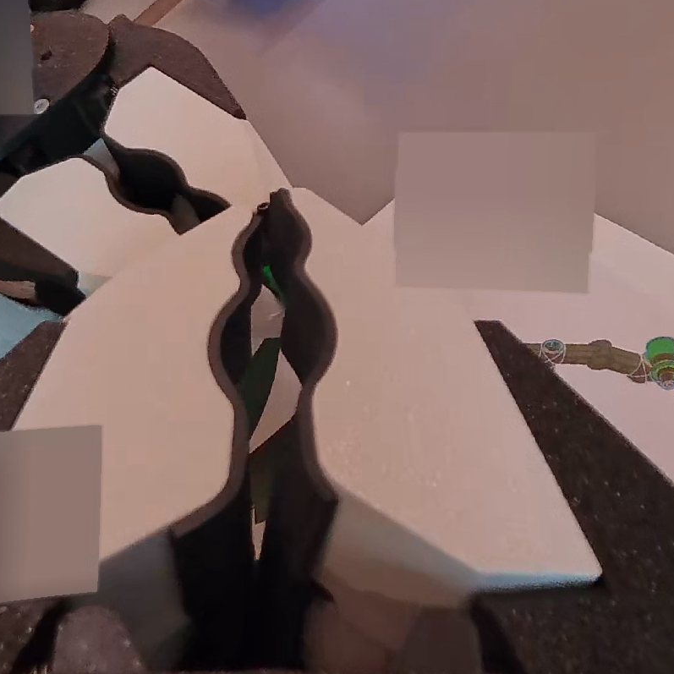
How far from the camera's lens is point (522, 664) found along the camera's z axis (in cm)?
6.2

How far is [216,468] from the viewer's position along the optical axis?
0.07 m

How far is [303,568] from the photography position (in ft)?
0.56

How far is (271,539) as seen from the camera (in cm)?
18.0

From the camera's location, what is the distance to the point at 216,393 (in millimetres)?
83

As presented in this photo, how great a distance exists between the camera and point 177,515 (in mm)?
70

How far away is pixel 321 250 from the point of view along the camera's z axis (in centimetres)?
10.8

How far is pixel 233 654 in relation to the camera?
0.543ft
